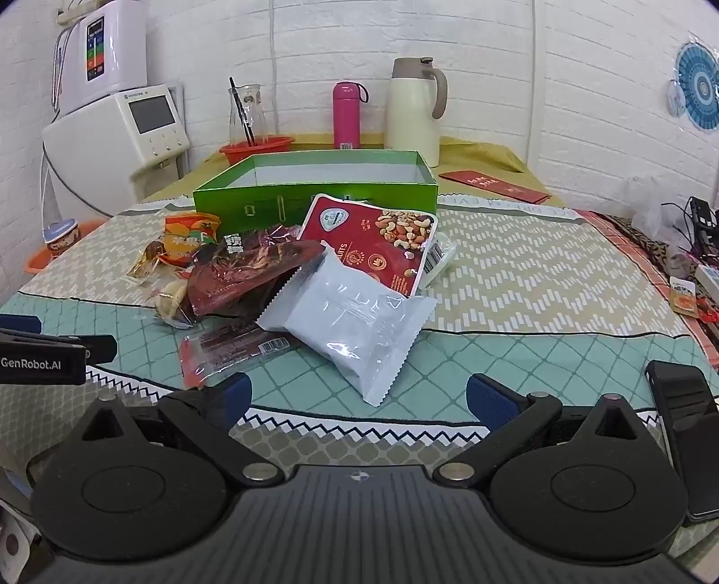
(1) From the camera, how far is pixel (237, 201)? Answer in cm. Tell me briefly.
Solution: Roughly 34.7 cm.
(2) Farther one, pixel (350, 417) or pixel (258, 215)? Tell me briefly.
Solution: Pixel (258, 215) is deeper.
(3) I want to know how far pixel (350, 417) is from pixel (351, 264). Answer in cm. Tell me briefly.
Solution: About 12.2 cm apart.
